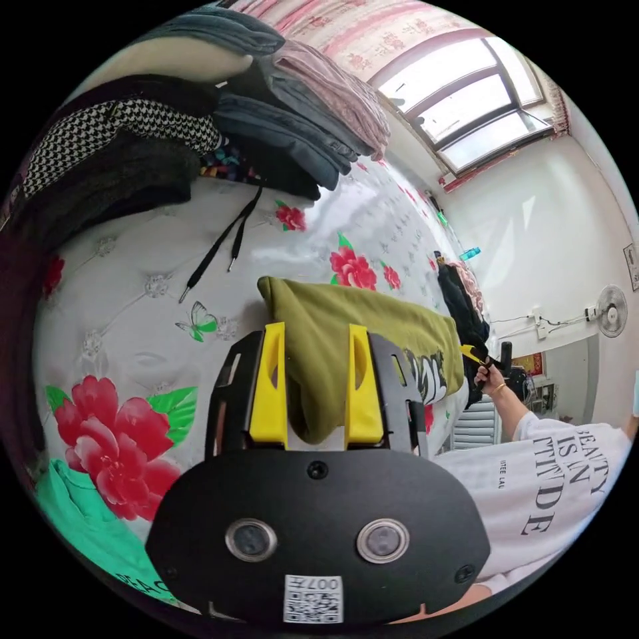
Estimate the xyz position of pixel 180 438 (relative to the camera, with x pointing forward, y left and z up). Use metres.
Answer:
(0.173, 0.185, -0.149)

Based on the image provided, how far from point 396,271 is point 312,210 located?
0.344m

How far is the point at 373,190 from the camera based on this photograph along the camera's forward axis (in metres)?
0.741

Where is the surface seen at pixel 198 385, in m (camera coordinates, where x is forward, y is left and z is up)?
(0.210, 0.165, -0.081)

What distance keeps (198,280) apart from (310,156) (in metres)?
0.339

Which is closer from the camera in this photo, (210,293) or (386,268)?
(210,293)

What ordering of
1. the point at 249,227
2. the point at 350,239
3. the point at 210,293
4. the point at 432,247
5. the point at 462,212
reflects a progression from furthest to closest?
the point at 462,212 → the point at 432,247 → the point at 350,239 → the point at 249,227 → the point at 210,293

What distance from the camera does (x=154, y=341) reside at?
0.188m

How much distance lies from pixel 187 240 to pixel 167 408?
0.256m

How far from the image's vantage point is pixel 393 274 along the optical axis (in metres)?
0.582

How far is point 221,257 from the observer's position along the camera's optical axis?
27.3 cm

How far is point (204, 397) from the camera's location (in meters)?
0.210

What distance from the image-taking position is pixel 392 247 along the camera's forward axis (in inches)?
25.23

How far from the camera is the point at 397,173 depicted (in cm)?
126.1

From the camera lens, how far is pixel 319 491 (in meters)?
0.040

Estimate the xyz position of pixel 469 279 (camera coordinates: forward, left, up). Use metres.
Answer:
(0.934, -0.926, 0.280)

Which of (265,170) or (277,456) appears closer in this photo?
(277,456)

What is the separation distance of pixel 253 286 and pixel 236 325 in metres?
0.073

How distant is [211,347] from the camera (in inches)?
9.20

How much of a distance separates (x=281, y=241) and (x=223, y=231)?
116 mm

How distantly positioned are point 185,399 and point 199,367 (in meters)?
0.048

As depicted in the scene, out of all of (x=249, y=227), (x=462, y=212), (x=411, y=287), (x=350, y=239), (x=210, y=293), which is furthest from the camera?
(x=462, y=212)
